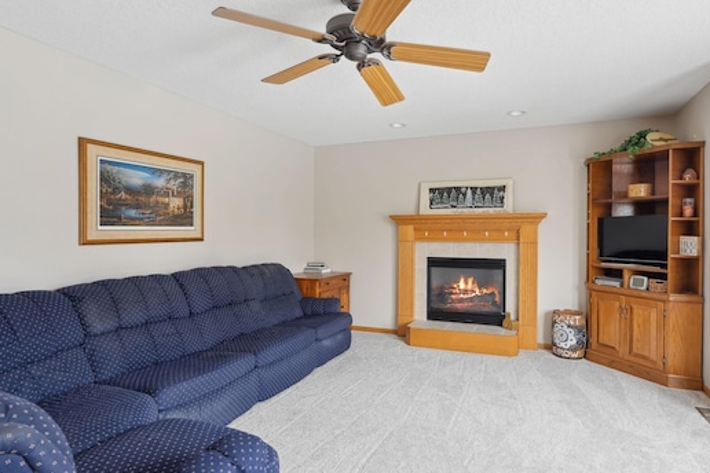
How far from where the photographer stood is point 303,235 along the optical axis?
5.46 metres

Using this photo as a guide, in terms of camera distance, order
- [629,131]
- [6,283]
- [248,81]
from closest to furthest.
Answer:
[6,283] → [248,81] → [629,131]

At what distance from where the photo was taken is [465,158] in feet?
15.7

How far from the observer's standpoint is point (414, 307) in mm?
5014

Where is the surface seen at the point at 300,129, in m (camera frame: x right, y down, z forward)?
(-0.62, -1.25, 4.78)

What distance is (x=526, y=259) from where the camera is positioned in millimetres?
4383

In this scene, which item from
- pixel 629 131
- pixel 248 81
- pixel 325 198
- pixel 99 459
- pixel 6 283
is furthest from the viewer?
pixel 325 198

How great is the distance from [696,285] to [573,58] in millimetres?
2249

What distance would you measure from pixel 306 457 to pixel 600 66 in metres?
3.22

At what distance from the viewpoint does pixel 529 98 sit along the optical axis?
11.3 ft

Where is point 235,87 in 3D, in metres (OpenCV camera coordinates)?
(-0.97, -1.23, 3.42)

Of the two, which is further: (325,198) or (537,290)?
(325,198)

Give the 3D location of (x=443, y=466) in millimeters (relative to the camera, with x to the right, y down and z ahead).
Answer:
(492, 1261, 2152)

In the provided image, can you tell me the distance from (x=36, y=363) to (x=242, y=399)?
118 centimetres

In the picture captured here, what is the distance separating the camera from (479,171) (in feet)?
15.5

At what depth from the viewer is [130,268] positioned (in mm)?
3305

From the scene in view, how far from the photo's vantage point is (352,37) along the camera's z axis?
2.03 m

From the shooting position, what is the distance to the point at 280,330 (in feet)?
11.9

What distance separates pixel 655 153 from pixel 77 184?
4.67m

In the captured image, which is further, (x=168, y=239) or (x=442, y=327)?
(x=442, y=327)

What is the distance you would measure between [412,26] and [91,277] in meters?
2.78

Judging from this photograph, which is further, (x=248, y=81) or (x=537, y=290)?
(x=537, y=290)

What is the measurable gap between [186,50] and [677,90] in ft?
12.5
